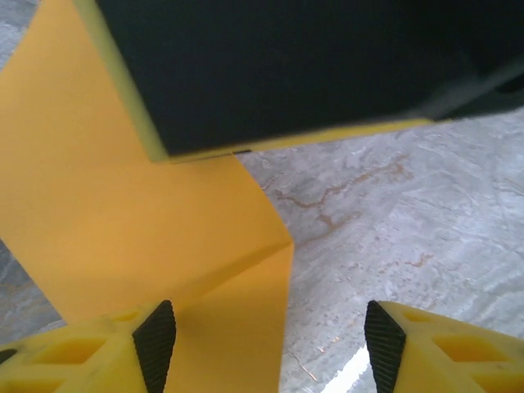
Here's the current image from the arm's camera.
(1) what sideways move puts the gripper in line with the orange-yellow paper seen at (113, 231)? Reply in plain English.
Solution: It comes to 0.067 m to the left.
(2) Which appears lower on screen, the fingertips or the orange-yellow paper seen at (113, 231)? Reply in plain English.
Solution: In the frame, the fingertips appear lower than the orange-yellow paper seen at (113, 231).
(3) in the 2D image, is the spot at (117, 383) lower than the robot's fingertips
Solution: Yes.
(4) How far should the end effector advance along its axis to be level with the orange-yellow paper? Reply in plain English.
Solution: Close to 0.047 m.
